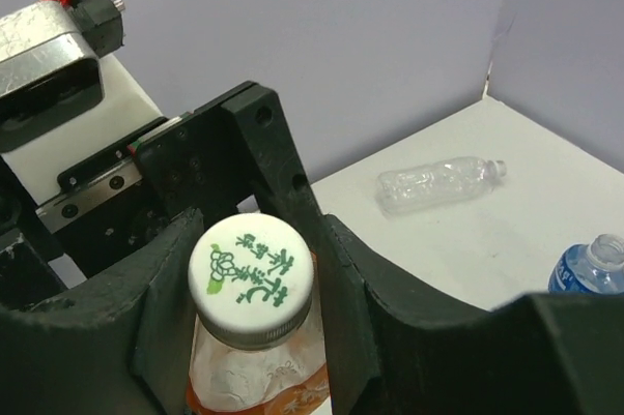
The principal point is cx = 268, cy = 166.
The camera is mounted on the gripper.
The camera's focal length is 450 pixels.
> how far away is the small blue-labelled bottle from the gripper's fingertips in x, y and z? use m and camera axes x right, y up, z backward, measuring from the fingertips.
(0.320, -0.084, -0.288)
